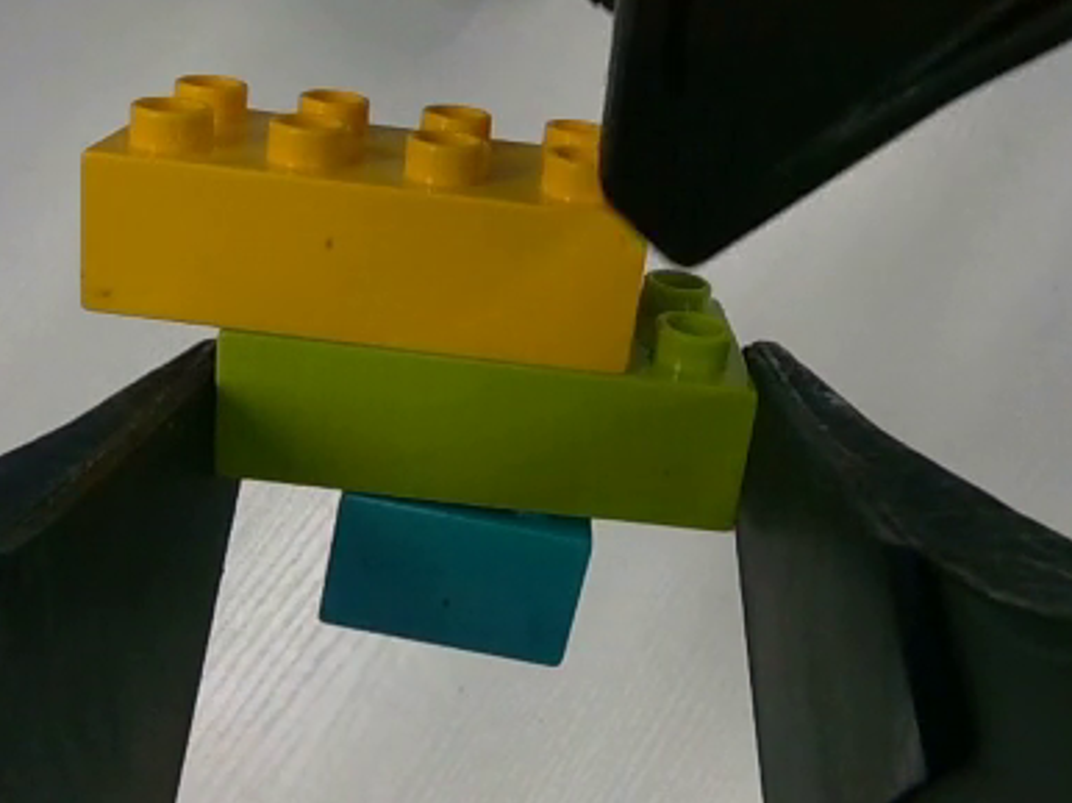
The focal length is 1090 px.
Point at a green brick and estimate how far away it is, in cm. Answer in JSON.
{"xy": [640, 445], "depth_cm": 12.7}
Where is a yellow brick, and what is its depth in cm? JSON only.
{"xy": [442, 237], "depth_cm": 12.0}
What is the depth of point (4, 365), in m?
0.38
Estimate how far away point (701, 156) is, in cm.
9.3
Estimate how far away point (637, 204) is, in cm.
9.7
